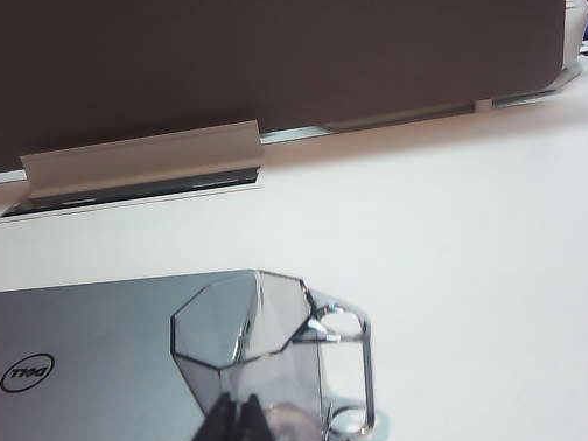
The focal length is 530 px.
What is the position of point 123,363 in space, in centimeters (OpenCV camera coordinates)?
(-12.7, 10.6, 39.8)

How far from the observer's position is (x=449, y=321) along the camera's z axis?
401 millimetres

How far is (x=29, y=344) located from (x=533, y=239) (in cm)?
43.9

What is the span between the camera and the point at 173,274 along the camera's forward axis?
0.533m

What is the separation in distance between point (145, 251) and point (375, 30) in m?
0.409

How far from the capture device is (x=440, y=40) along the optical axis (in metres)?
0.701

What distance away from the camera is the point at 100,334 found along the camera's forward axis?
43.5 centimetres

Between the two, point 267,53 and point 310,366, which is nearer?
point 310,366

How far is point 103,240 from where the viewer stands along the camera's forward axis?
2.062 feet

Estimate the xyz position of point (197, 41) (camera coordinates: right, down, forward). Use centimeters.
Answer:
(-13.1, -24.4, 71.9)

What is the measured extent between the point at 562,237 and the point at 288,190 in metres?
0.309

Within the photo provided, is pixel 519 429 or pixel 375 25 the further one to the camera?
pixel 375 25

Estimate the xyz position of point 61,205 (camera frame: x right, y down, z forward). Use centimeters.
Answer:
(-32.9, -2.1, 75.1)

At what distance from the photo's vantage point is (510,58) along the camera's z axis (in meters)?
0.712

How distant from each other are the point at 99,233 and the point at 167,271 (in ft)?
0.516

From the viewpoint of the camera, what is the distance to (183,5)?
694mm

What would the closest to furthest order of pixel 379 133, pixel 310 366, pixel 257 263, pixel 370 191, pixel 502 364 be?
pixel 310 366 < pixel 502 364 < pixel 257 263 < pixel 370 191 < pixel 379 133

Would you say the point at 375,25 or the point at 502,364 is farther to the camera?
the point at 375,25

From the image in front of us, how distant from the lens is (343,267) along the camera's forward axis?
48.8 cm

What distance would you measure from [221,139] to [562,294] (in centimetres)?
50.7

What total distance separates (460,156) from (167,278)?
37.9 centimetres

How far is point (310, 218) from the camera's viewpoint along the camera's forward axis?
58.2 cm

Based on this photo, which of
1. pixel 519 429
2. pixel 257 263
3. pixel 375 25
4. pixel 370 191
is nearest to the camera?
pixel 519 429
